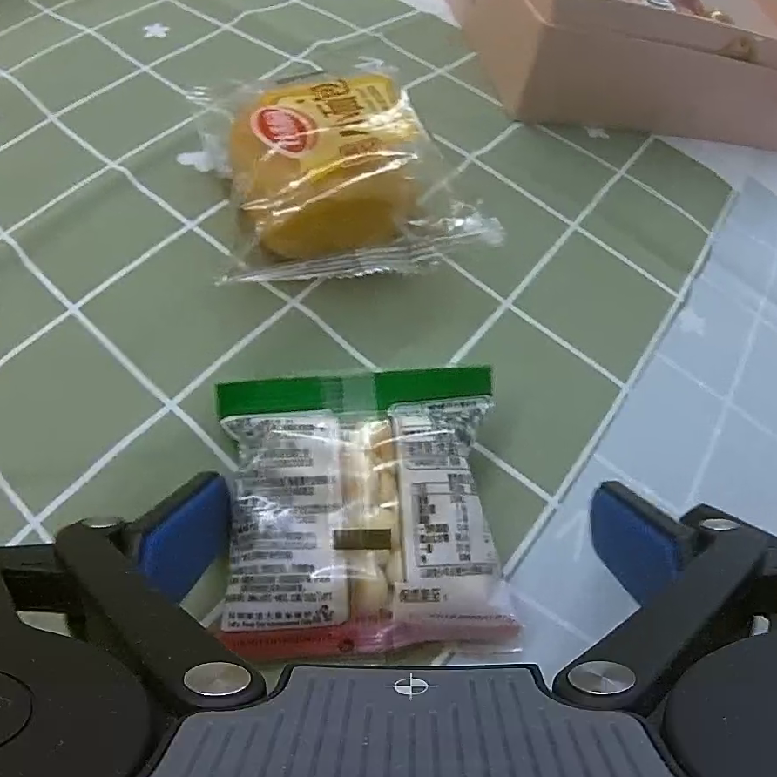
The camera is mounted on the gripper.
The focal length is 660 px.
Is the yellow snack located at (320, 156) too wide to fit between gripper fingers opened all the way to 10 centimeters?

no

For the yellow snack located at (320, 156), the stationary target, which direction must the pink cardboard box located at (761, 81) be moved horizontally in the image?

left

